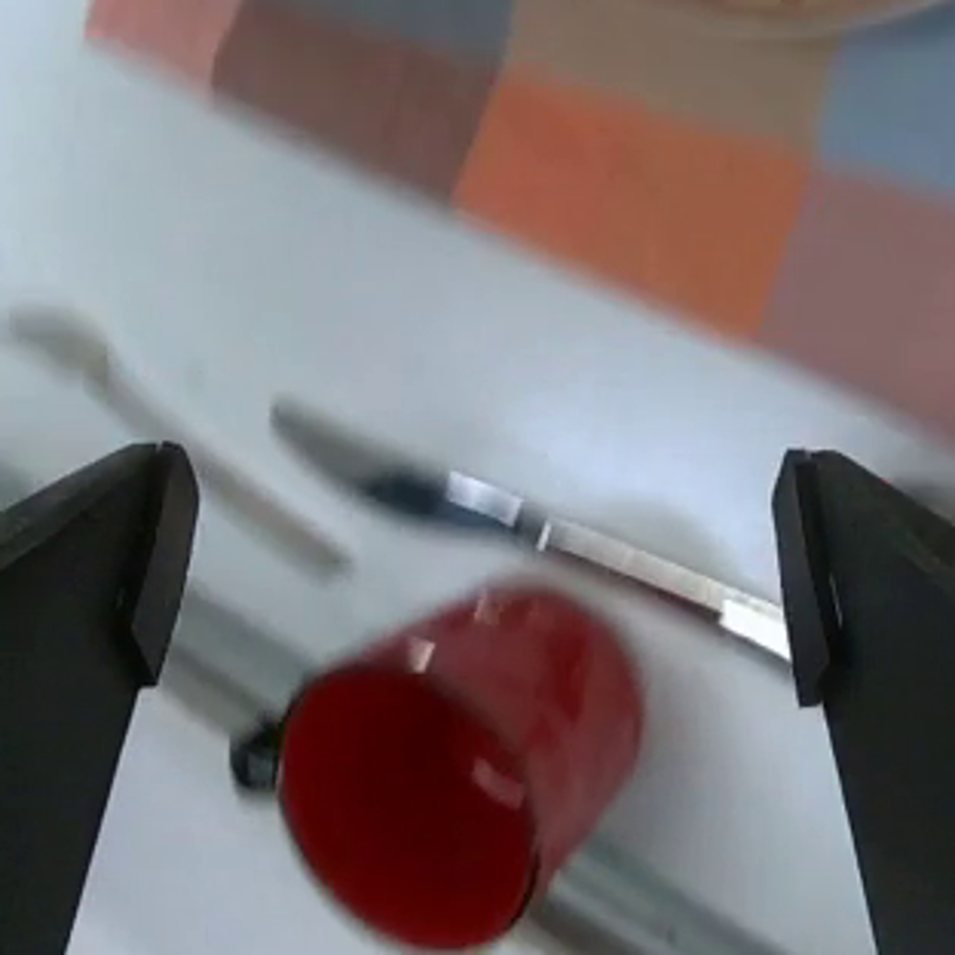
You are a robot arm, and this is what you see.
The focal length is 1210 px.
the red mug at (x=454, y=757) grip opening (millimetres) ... 76
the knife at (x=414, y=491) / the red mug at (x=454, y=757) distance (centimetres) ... 8.9
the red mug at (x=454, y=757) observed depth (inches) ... 15.6
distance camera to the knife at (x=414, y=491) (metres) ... 0.419
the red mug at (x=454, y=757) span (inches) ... 4.4
